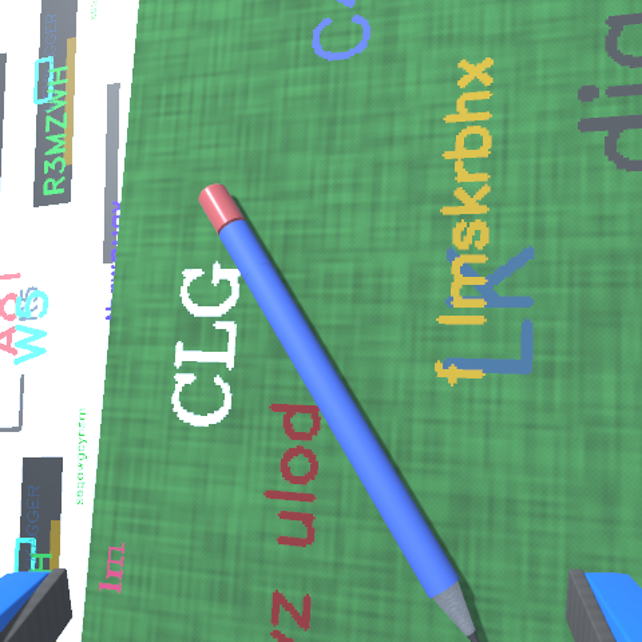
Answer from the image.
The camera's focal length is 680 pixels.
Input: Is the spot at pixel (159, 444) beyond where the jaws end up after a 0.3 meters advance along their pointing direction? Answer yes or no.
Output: No.
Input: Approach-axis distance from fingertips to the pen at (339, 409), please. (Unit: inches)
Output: I'd say 3.6 inches.
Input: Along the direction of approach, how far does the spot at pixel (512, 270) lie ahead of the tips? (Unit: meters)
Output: Roughly 0.102 meters.
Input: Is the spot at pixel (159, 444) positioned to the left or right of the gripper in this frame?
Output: Hmm, left.
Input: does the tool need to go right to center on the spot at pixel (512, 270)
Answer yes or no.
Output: Yes.
